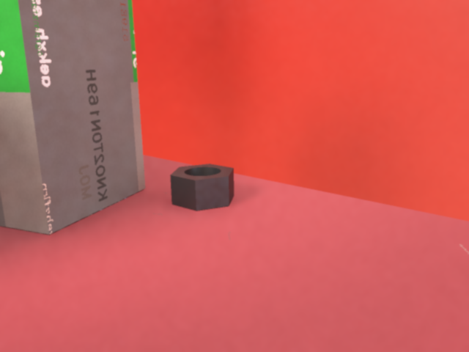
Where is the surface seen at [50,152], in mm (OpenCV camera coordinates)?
(-67, -9, 162)

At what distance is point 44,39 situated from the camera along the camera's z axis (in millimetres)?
155

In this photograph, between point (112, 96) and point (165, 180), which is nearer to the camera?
point (112, 96)

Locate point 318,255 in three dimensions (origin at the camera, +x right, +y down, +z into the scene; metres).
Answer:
(0.027, 0.026, 0.145)

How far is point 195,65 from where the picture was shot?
23.67 inches

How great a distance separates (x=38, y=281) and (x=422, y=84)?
0.383m

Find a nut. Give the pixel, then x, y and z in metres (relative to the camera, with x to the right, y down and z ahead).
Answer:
[202,187], at (-0.013, 0.005, 0.187)

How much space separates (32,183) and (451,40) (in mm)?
369

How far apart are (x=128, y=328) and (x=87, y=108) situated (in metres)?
0.100

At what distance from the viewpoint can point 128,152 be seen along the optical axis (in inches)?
8.08

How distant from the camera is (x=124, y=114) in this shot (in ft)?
0.657

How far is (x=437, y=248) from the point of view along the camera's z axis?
0.487ft

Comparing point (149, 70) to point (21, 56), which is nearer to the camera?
point (21, 56)

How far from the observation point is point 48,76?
158 millimetres

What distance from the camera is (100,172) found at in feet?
0.617

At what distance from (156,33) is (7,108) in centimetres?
51.5

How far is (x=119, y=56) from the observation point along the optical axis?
193 mm

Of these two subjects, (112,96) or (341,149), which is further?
(341,149)
